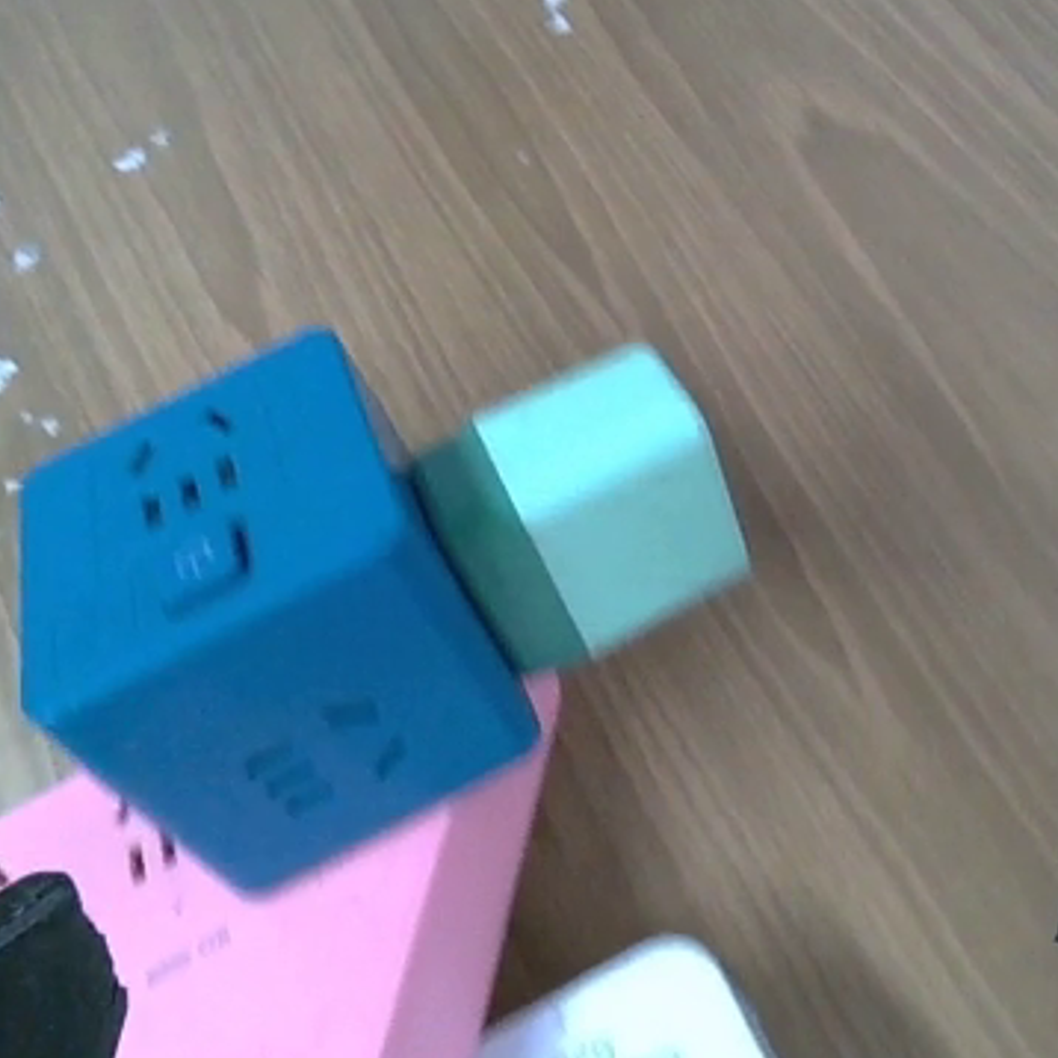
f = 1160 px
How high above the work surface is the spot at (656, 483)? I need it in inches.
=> 3.0 in
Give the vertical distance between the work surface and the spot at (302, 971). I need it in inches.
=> 2.2 in
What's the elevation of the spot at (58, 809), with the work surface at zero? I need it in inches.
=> 1.6 in
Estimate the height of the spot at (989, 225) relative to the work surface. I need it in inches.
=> 0.0 in
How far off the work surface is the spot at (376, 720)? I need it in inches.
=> 2.9 in
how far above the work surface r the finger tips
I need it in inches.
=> 5.6 in
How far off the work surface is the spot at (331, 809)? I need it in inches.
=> 2.5 in
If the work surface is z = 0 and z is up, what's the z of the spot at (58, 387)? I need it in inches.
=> 0.0 in
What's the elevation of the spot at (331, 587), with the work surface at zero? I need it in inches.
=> 3.9 in
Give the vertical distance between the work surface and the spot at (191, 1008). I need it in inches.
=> 2.2 in
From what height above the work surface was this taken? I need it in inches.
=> 9.5 in
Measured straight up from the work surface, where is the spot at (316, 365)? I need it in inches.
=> 3.3 in
